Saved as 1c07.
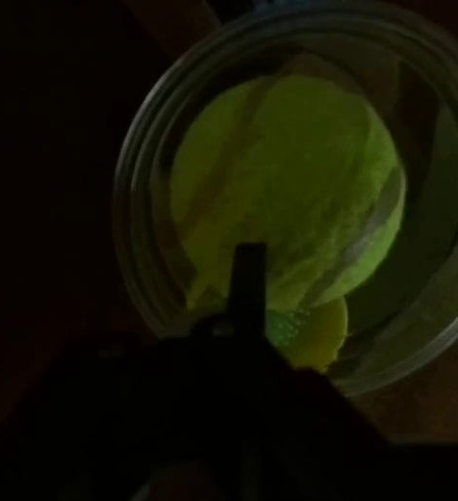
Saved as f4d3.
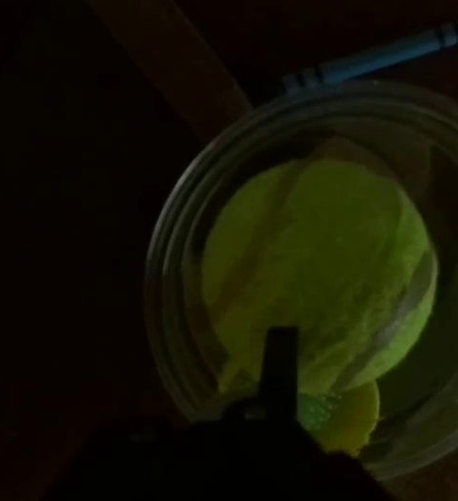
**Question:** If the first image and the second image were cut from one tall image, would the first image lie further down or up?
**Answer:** Down.

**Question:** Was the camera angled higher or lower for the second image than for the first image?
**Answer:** Higher.

